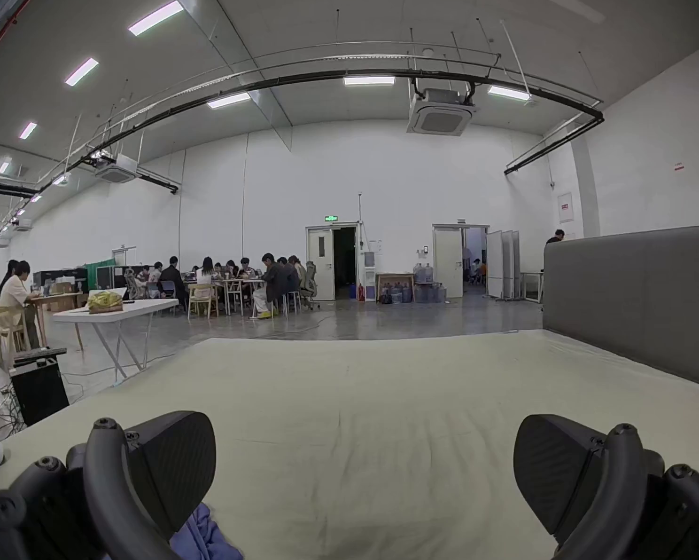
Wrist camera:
Which one is farther, camera-wise: the spot at x=355, y=388 or the spot at x=427, y=520? Format: JSON
Answer:
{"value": "spot at x=355, y=388"}
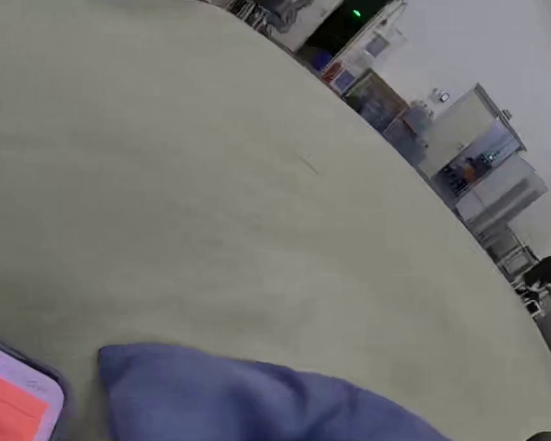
Which one is farther, camera-wise: the spot at x=447, y=285 or the spot at x=215, y=89? Format: JSON
Answer:
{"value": "spot at x=447, y=285"}
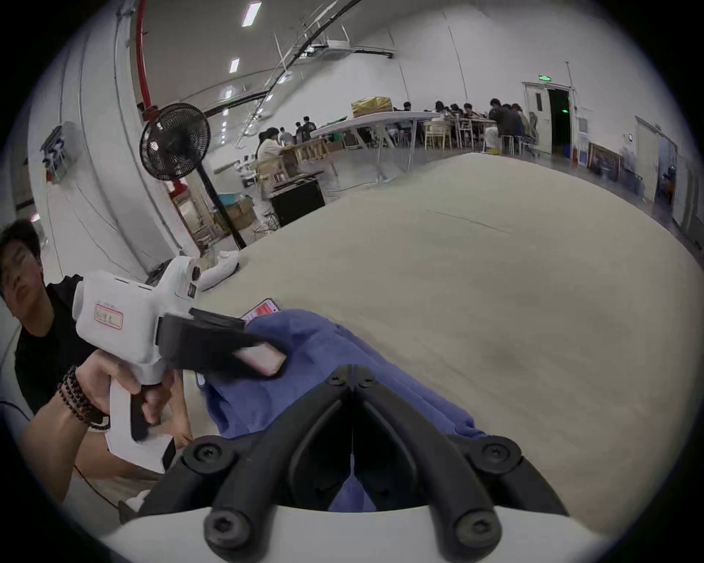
Which one is farther, camera-wise: the spot at x=308, y=379 or the spot at x=290, y=258? Format: JSON
Answer:
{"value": "spot at x=290, y=258"}
